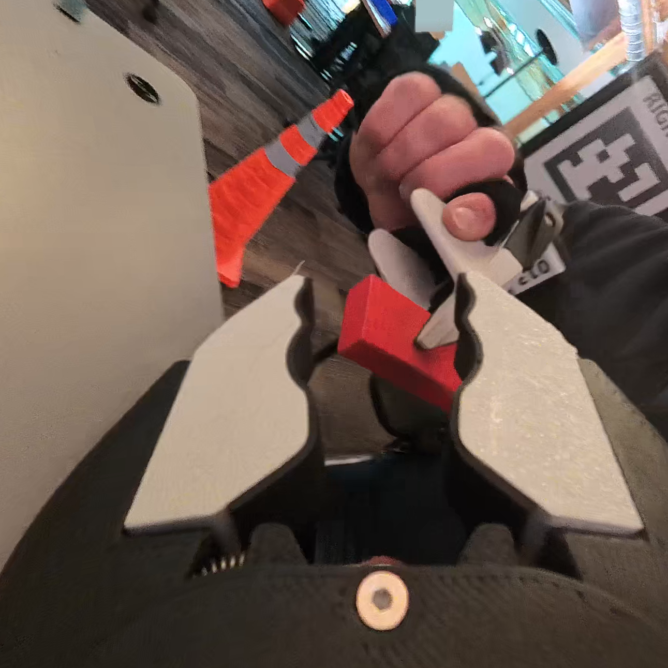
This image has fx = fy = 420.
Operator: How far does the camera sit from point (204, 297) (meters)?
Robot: Maybe 0.365m.
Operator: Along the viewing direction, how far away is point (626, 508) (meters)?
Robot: I'd estimate 0.059m.
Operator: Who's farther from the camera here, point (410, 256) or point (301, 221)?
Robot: I think point (301, 221).
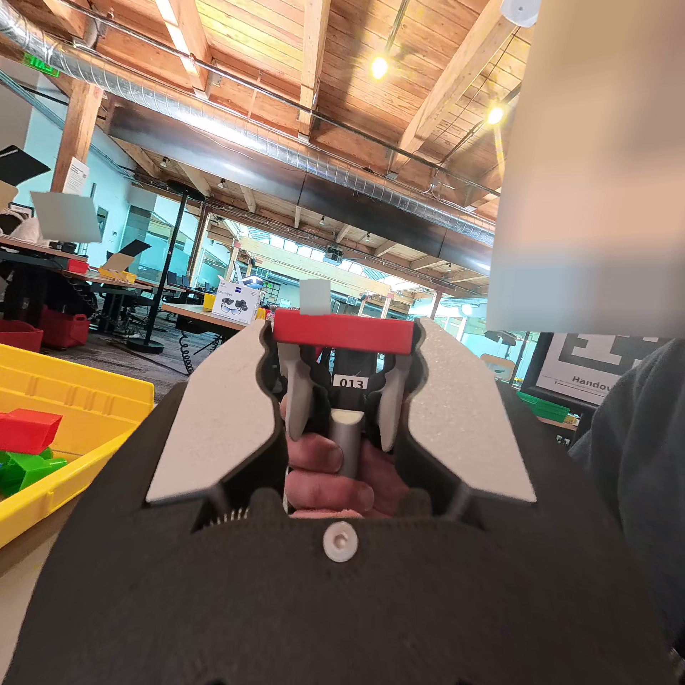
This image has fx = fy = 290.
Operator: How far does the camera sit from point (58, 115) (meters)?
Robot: Maybe 4.849m.
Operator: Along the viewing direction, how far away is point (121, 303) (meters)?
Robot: I'd estimate 3.603m.
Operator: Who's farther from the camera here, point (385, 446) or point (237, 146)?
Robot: I think point (237, 146).
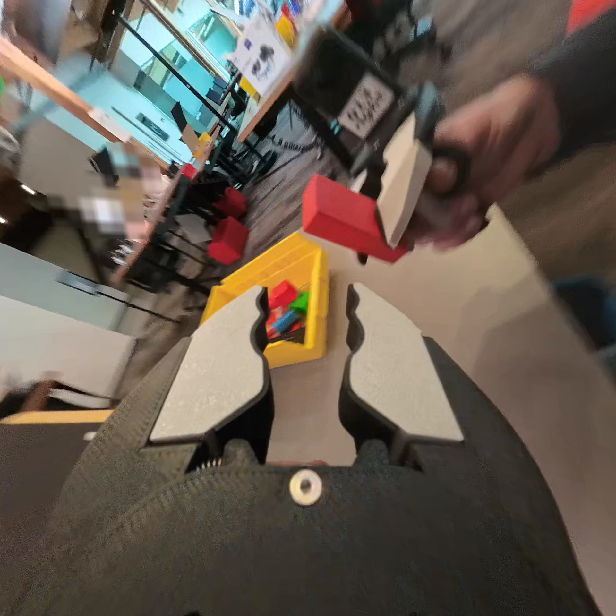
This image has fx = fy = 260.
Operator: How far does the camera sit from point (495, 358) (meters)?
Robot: Maybe 0.266m.
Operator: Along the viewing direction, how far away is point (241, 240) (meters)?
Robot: I'd estimate 2.844m.
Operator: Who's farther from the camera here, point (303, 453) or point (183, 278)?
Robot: I think point (183, 278).
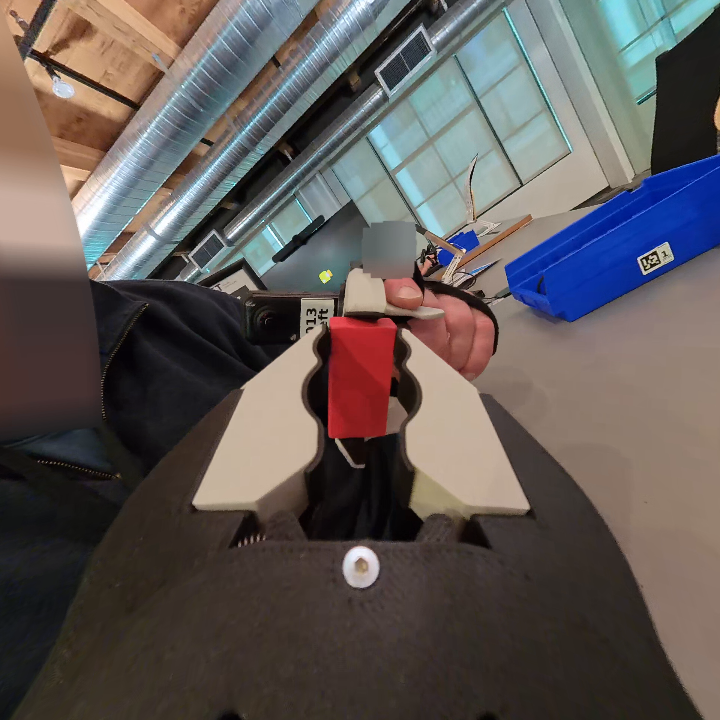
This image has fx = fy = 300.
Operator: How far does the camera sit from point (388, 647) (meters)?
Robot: Maybe 0.041m.
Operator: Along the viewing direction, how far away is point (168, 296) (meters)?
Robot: I'd estimate 0.365m.
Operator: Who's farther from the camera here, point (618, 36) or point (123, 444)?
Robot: I think point (618, 36).
